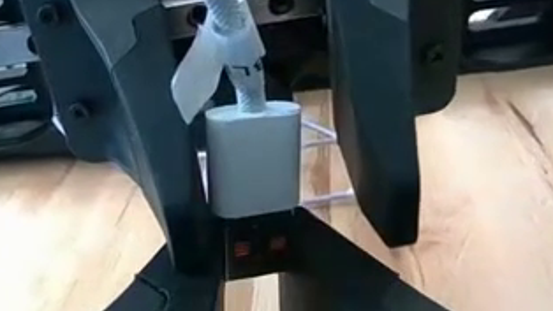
What is the distance between the camera and the white USB plug seen at column 256, row 160, in m?
Answer:
0.087 m
If you measured from the camera, would the spot at column 515, row 190 or the spot at column 39, row 83 be closer?
Answer:
the spot at column 39, row 83
farther from camera: the spot at column 39, row 257 or the spot at column 446, row 141?
Answer:
the spot at column 446, row 141
I want to know how far the spot at column 446, row 141 is from the white USB plug seen at column 256, row 160. (in m)
Answer:
0.374 m
what depth is the spot at column 117, row 0 at
(in m)
Answer:
0.107 m
Find the distance between the spot at column 43, row 252 and the camera. (in m)
Answer:
0.384 m
